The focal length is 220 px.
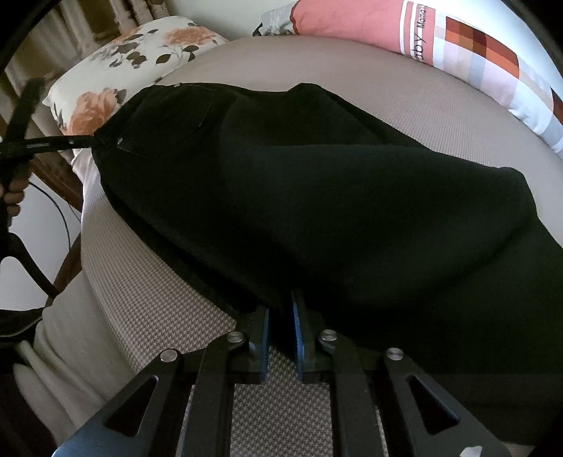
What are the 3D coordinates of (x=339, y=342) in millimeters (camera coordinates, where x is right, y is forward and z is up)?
(22, 74, -39)

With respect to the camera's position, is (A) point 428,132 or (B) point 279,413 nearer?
(B) point 279,413

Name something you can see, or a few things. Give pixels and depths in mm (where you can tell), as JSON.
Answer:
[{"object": "pants", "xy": [316, 196], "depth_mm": 121}, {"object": "thin cable", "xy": [64, 218]}]

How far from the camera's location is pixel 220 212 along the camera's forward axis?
5.67 inches

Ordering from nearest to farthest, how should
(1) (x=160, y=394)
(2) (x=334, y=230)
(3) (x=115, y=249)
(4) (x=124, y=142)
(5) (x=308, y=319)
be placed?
(1) (x=160, y=394) < (5) (x=308, y=319) < (2) (x=334, y=230) < (3) (x=115, y=249) < (4) (x=124, y=142)

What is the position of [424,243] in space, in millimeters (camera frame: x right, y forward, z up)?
(84, 107, -2)

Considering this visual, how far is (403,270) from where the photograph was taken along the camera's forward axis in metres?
0.105

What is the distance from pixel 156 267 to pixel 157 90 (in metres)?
0.266

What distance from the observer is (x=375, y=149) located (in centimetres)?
12.4

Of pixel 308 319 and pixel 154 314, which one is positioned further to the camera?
pixel 154 314

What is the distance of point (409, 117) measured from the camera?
0.614 feet

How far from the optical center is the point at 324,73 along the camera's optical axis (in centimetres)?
25.1

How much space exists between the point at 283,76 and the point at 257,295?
1.031ft

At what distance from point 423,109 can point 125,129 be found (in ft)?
1.291

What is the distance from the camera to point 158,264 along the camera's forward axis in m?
0.153

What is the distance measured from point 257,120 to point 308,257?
0.148 metres

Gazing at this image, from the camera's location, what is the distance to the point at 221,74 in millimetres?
313

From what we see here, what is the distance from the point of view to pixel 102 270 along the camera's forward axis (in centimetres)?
16.1
